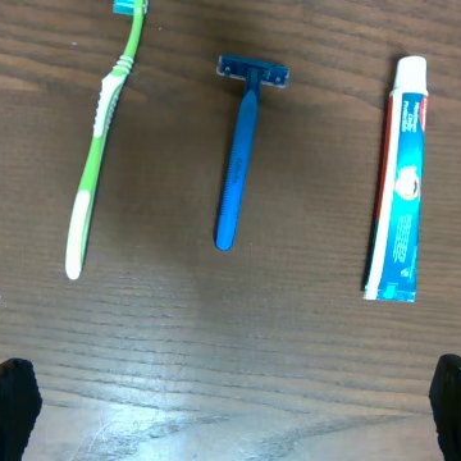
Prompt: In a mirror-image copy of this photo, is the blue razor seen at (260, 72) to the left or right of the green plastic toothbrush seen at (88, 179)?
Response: Left.

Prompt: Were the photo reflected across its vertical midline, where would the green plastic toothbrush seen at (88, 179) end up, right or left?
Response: Right.

